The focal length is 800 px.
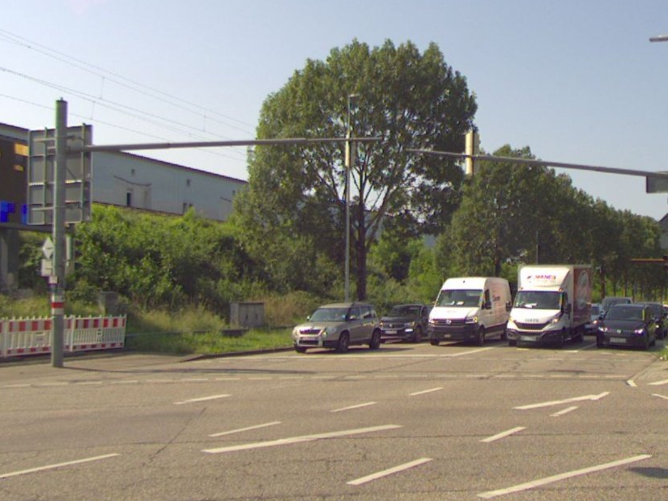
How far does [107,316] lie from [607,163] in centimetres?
1505

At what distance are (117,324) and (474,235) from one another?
128 feet

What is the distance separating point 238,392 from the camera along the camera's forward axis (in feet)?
46.1

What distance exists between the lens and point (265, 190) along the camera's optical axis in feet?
128

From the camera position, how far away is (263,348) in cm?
2636

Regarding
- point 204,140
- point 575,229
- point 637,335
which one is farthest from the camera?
point 575,229

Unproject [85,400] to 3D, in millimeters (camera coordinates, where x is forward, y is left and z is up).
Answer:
(13384, 4102, -2385)

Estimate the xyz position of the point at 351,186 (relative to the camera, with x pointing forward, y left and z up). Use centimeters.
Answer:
(3459, -76, 262)

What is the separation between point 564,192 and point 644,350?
142 feet

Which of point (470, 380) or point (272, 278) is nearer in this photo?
point (470, 380)

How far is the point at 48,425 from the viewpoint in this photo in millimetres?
10214

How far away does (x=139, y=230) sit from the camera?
120 feet

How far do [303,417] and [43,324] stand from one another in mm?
13350

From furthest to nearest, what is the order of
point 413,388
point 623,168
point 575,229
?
point 575,229
point 623,168
point 413,388

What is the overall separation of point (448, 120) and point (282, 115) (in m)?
8.09

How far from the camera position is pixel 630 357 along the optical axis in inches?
936

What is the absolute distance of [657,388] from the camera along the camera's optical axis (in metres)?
15.4

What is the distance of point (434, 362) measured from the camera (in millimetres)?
20976

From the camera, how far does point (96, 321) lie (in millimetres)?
23590

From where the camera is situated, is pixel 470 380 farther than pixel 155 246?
No

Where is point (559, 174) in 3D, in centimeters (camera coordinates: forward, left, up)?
(6908, -1959, 631)

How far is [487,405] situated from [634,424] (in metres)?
2.64
